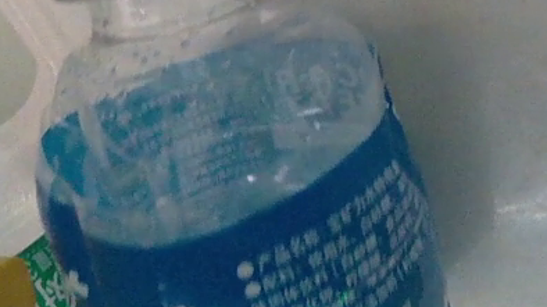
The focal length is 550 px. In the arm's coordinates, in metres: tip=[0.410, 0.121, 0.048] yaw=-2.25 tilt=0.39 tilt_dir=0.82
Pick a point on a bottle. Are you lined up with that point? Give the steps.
Bottle: at (233, 202)
Going straight down, the gripper lands at: (356, 187)
Gap right in the image ≈ 0.001 m
Gap up in the image ≈ 0.033 m, after correcting for the viewing angle (in raw pixels, the point is below the landing spot)
Image right, in the arm's axes = (cos(yaw), sin(yaw)) = (cos(-2.25), sin(-2.25)) = (-0.628, -0.778)
Image up, in the arm's axes = (-sin(yaw), cos(yaw)) = (0.778, -0.628)
Move = gap right * image right + gap up * image up = 0.001 * (-0.628, -0.778) + 0.033 * (0.778, -0.628) = (0.025, -0.022) m
New position = tip + move = (0.410, 0.121) + (0.025, -0.022) = (0.435, 0.099) m
Length of the move = sqrt(0.025^2 + (-0.022)^2) = 0.033 m
Lined up (within 0.02 m)? 0.033 >= 0.02, so no
